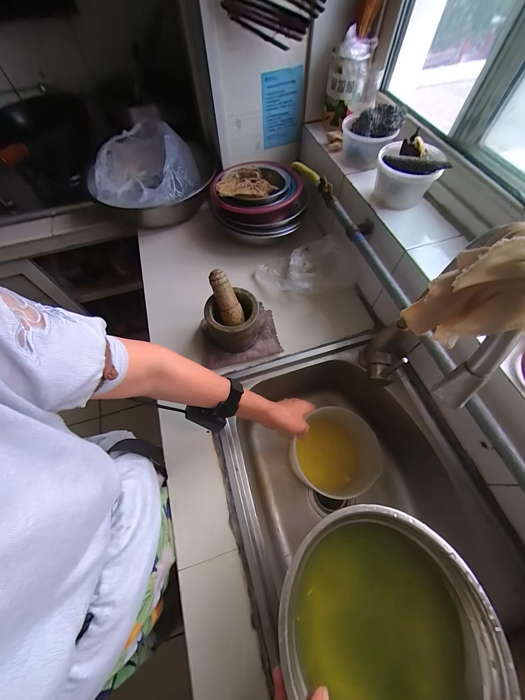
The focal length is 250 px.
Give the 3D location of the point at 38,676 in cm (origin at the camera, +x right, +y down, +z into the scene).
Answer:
(-15.9, 23.2, 18.0)

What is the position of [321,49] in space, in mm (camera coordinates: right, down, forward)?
(131, -674, 570)

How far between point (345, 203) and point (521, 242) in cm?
52.4

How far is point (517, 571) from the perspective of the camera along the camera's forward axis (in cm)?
40.5

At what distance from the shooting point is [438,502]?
522 millimetres

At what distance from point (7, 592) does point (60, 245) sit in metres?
0.98

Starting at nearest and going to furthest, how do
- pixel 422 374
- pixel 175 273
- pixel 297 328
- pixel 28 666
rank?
pixel 28 666
pixel 422 374
pixel 297 328
pixel 175 273

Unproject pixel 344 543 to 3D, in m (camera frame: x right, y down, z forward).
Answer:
(0.108, 0.257, 0.337)

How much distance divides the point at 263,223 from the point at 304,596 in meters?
0.69

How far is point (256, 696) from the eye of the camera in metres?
0.33

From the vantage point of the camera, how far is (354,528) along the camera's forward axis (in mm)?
342

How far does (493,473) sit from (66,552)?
57.2cm

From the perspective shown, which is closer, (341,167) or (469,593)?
(469,593)

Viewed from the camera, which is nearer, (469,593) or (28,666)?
(28,666)

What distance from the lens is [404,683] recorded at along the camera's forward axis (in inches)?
10.71

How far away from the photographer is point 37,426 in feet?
0.62

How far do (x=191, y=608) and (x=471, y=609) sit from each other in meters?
0.37

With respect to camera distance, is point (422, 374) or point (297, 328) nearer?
point (422, 374)

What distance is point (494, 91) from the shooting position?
0.42m

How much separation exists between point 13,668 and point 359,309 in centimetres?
71.5

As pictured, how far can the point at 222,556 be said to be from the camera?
1.332 feet

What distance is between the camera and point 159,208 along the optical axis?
67.3 cm

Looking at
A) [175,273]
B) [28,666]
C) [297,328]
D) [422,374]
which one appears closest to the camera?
[28,666]
